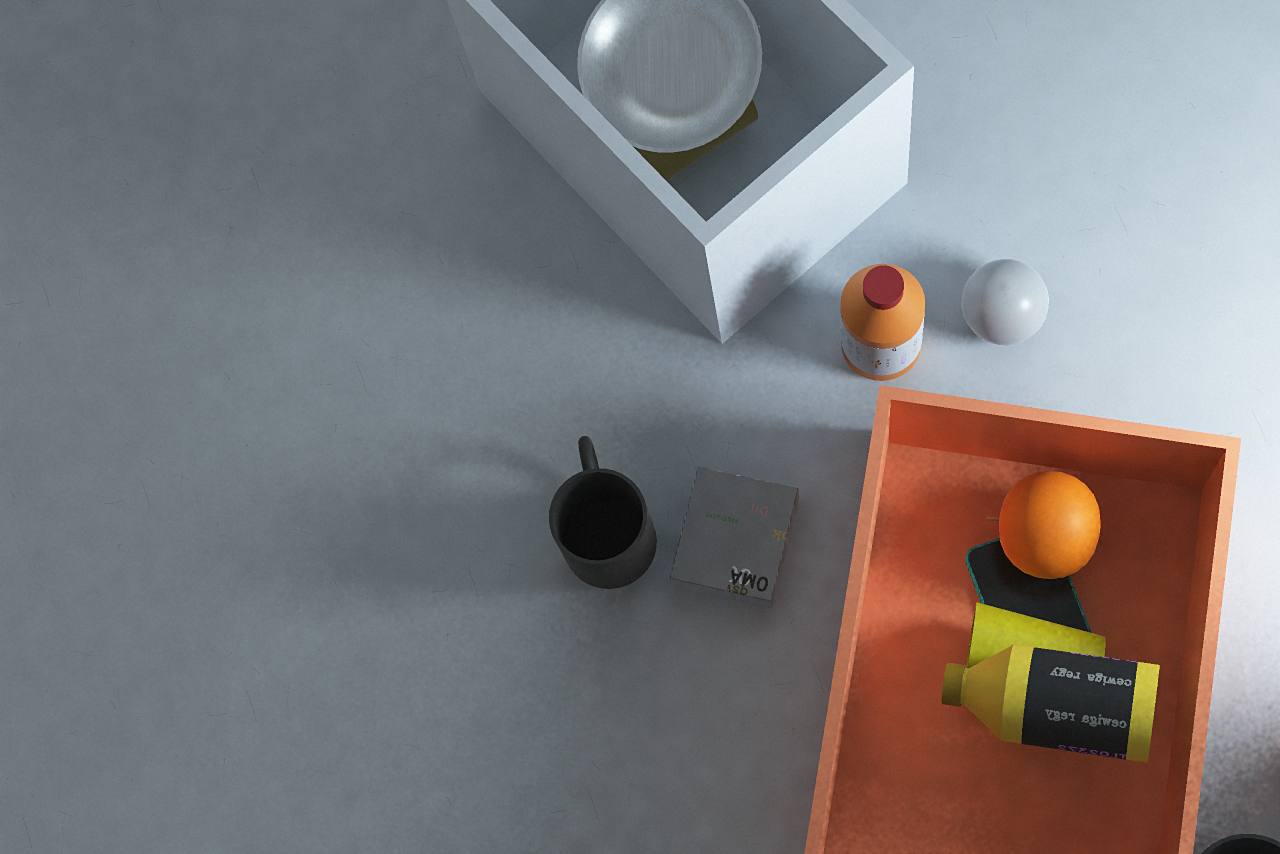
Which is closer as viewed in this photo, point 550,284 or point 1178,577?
point 1178,577

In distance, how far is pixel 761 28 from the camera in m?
1.812

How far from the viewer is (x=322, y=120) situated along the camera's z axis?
1.897m

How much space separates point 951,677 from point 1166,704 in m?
0.189

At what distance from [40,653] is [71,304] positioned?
29.0cm

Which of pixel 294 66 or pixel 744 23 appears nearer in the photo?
pixel 744 23

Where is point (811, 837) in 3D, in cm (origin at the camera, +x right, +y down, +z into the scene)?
(11.9, 28.4, 158.0)

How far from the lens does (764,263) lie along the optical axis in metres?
1.729

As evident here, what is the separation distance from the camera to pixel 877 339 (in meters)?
1.699

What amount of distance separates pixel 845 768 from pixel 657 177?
46.3 cm

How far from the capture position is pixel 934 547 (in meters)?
1.747

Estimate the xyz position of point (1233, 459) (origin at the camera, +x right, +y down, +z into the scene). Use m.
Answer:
(0.423, 0.023, 1.627)

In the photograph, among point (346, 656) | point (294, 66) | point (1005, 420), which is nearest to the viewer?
point (1005, 420)

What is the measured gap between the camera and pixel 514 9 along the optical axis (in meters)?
1.791

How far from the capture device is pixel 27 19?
1948 millimetres

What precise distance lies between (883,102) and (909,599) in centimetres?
37.9

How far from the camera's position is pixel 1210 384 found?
1.766m
